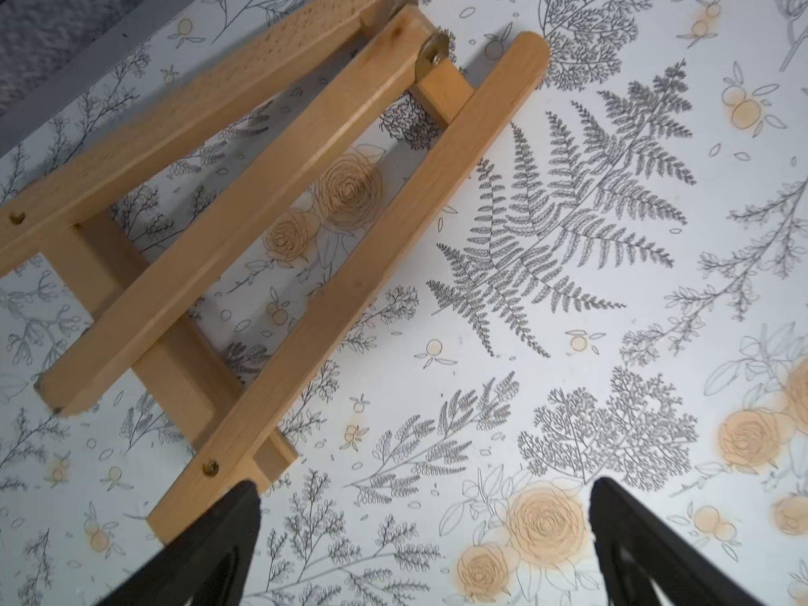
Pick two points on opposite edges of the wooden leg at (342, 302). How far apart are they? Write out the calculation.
Real size ≈ 27.7 cm
Opposite edges: (162, 540), (543, 39)
Size in pixels = √((543 − 162)² + (540 − 39)²) = 629 px
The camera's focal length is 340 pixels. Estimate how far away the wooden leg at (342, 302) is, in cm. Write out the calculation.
Depth = focal length × real size ÷ size in pixels = 340 × 27.7 ÷ 629 = 15.0 cm
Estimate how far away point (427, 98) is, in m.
0.157
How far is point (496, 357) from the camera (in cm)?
17.7
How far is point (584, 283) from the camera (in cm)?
17.1
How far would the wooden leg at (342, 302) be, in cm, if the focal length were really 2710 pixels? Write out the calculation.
Depth = focal length × real size ÷ size in pixels = 2710 × 27.7 ÷ 629 = 119.3 cm
